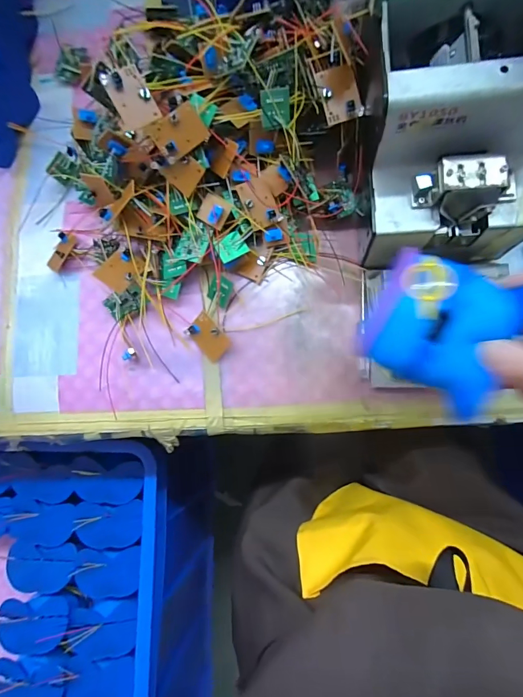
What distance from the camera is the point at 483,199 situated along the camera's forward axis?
0.267m

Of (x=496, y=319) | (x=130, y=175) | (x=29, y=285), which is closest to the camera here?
(x=496, y=319)

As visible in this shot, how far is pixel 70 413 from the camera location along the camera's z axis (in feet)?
1.237

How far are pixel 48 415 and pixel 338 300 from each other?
317mm

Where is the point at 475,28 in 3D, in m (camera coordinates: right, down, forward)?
(0.143, -0.214, 0.247)

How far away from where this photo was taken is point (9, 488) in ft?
1.636

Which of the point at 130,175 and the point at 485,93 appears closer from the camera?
the point at 485,93

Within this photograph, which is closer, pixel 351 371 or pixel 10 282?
pixel 351 371

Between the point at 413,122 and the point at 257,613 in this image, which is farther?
the point at 257,613

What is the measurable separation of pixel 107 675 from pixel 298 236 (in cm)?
58.7

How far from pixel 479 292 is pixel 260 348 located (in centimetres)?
19.2

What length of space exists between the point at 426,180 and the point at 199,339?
233 millimetres

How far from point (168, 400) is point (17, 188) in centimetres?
29.6

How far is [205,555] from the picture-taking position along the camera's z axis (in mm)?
737

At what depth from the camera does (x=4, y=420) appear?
39.0cm

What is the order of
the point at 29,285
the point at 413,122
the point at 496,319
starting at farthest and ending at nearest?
1. the point at 29,285
2. the point at 413,122
3. the point at 496,319

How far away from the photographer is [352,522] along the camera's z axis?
1.245 ft

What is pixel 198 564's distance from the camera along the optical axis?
0.700 meters

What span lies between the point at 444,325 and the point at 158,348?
25.7 centimetres

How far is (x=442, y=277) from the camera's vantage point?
22.1cm

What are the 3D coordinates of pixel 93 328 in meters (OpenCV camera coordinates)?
(-0.174, -0.021, 0.382)

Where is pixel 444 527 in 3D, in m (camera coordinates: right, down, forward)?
(0.185, 0.180, 0.374)

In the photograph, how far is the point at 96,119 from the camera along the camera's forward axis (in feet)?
1.214
